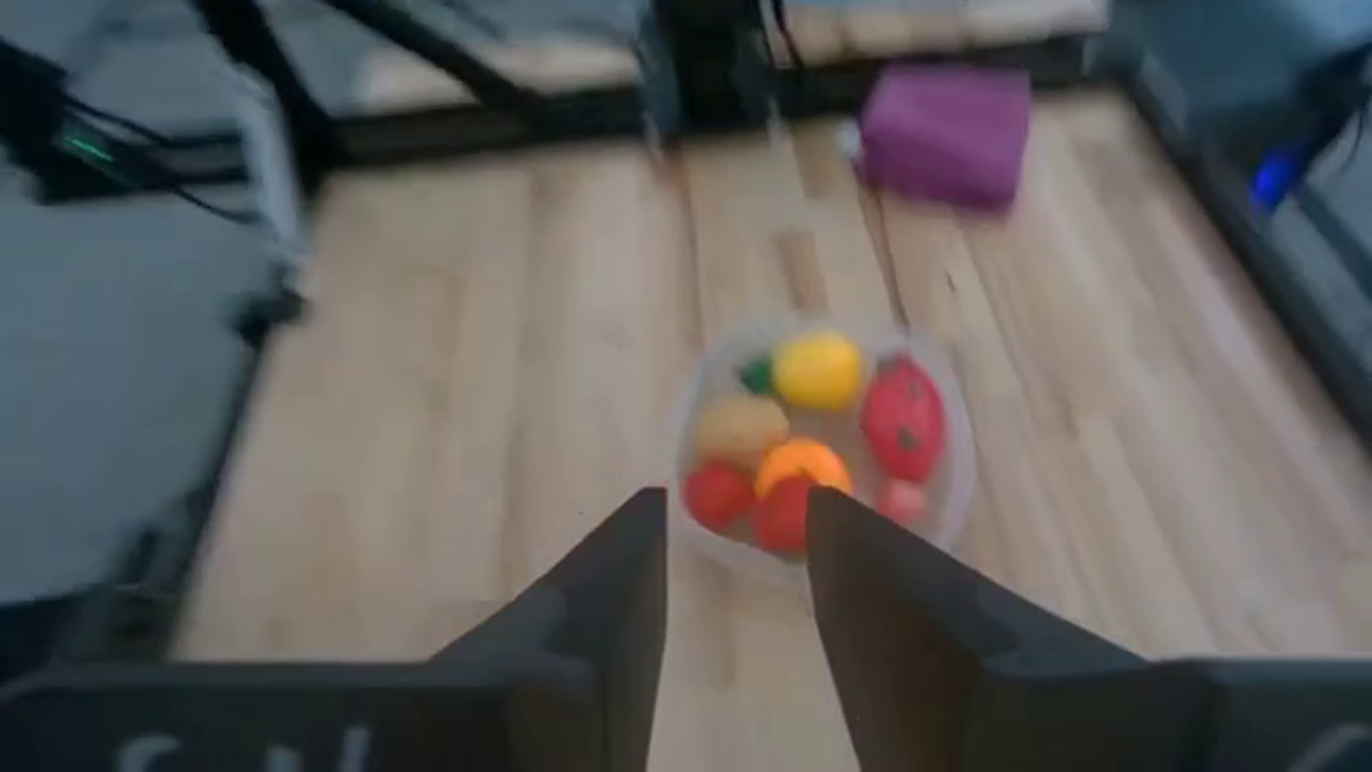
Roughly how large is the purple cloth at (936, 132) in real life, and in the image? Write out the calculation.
Physical size ≈ 13.0 cm
Opposite edges: (860, 123), (1023, 144)
Size in pixels = √((1023 - 860)² + (144 - 123)²) = 164 px
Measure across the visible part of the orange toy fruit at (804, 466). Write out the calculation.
Physical size ≈ 4.7 cm
Opposite edges: (758, 470), (844, 463)
Size in pixels = √((844 - 758)² + (470 - 463)²) = 86 px
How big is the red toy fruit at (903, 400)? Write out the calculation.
Physical size ≈ 7.3 cm
Opposite edges: (903, 354), (903, 477)
Size in pixels = 477 - 354 = 123 px
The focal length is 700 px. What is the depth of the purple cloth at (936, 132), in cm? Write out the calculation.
Depth = focal length × physical size / size in pixels = 700 × 13.0 / 164 = 55.5 cm
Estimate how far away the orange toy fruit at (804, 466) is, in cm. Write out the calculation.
Depth = focal length × physical size / size in pixels = 700 × 4.7 / 86 = 38.3 cm
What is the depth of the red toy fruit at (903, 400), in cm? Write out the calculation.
Depth = focal length × physical size / size in pixels = 700 × 7.3 / 123 = 41.5 cm
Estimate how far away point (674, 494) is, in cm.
43.8
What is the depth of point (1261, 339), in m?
0.463
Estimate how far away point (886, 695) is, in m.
0.076
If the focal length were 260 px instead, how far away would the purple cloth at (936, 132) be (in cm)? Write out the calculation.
Depth = focal length × physical size / size in pixels = 260 × 13.0 / 164 = 20.6 cm
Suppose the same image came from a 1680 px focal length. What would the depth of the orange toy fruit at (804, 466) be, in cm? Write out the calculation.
Depth = focal length × physical size / size in pixels = 1680 × 4.7 / 86 = 91.8 cm
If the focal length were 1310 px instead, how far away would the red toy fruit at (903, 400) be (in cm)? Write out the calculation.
Depth = focal length × physical size / size in pixels = 1310 × 7.3 / 123 = 77.7 cm
